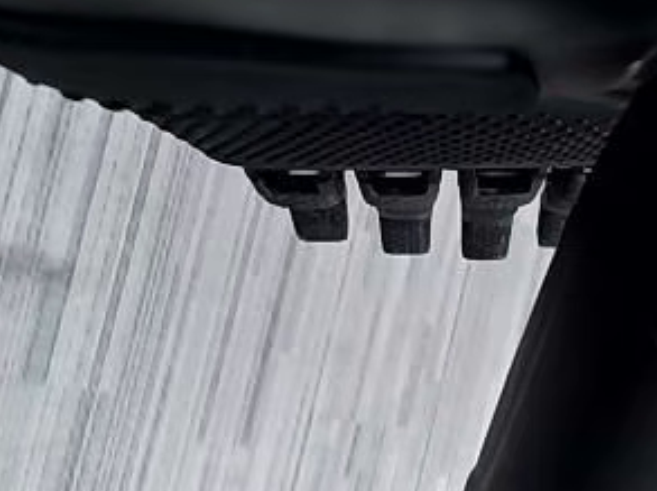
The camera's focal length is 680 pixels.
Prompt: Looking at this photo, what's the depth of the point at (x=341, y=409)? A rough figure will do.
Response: 1.01 m

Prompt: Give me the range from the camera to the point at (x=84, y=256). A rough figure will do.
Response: 0.72 m

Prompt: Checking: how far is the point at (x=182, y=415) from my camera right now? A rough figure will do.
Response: 0.82 m

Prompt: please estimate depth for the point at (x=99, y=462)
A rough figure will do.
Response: 0.75 m

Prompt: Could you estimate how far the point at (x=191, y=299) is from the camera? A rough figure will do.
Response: 0.81 m

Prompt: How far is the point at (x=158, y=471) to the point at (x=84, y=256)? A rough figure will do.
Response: 0.26 m

